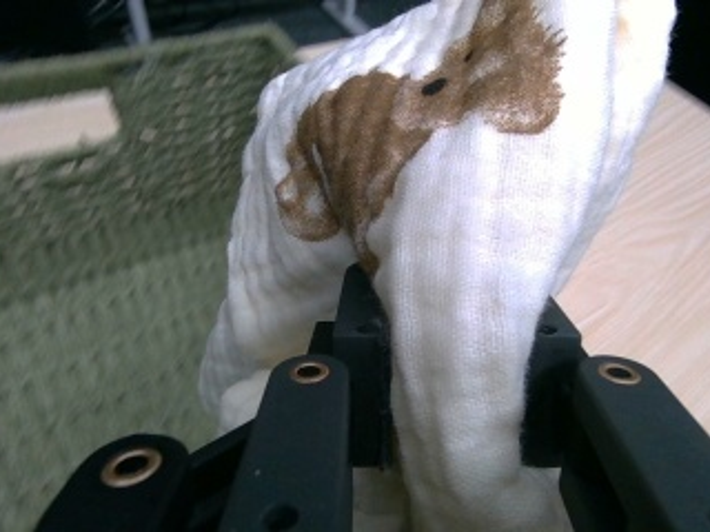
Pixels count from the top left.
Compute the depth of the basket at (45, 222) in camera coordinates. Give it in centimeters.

I'd estimate 29.7 cm.

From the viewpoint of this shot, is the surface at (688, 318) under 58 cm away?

yes

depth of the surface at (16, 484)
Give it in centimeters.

Maybe 23.1 cm.

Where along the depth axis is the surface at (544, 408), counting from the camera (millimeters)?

Its depth is about 79 mm.

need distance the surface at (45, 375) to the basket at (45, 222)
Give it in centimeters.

~9.2 cm

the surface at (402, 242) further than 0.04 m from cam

yes

